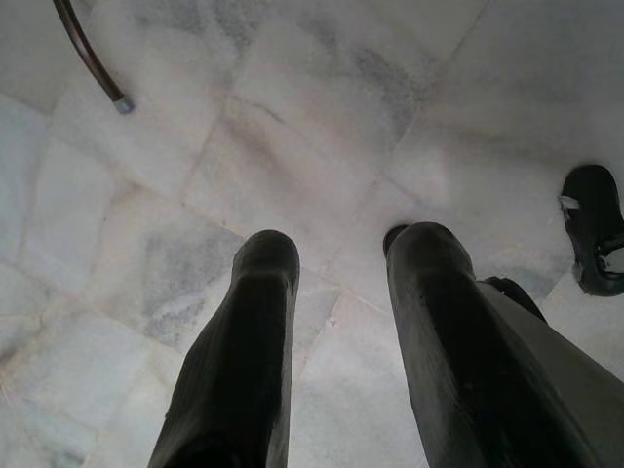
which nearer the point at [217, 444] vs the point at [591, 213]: the point at [217, 444]
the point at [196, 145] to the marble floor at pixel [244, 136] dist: 76 millimetres
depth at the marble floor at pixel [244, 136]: 586 millimetres
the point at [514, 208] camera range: 544 millimetres
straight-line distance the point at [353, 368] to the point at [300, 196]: 276 millimetres
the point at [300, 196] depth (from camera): 587 millimetres
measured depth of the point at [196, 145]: 598 millimetres
